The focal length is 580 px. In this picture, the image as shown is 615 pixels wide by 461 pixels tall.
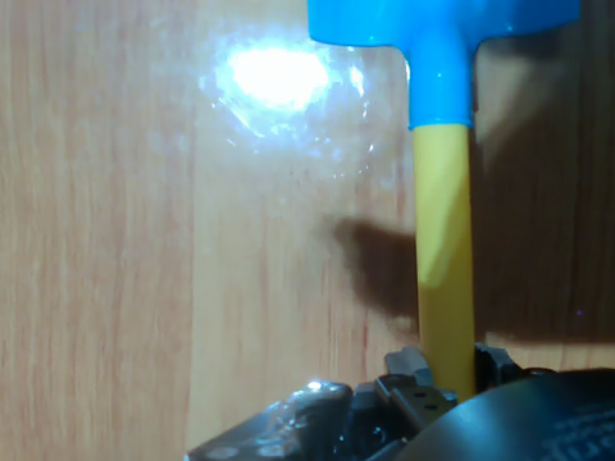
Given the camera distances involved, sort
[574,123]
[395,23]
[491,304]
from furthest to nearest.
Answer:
[491,304] → [574,123] → [395,23]

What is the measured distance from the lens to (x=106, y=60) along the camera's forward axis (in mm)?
253

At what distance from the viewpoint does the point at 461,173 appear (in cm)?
18.1

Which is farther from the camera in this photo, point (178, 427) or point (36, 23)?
point (178, 427)

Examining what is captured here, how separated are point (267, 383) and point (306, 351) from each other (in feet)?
0.09

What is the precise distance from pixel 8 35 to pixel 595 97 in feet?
0.81

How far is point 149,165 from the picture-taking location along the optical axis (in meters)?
0.26

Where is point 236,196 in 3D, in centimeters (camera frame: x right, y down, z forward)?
(-3.2, -1.5, 26.3)

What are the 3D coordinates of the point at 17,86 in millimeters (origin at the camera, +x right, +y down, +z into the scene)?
(-125, -62, 260)

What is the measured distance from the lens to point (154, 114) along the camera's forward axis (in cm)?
25.7

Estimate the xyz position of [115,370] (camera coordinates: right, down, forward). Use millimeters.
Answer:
(-94, 69, 294)

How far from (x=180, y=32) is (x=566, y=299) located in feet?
0.68

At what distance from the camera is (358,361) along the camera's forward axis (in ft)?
0.92

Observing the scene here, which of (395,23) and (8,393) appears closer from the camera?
(395,23)

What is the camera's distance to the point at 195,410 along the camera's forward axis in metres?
0.30

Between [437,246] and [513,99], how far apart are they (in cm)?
9.5

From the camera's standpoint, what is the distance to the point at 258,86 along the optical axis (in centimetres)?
24.9

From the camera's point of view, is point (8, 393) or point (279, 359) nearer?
point (279, 359)

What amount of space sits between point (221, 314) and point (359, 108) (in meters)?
0.12

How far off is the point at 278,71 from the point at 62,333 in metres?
0.17

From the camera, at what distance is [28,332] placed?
293mm

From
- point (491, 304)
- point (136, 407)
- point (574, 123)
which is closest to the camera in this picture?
point (574, 123)

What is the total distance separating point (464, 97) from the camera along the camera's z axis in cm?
18.5
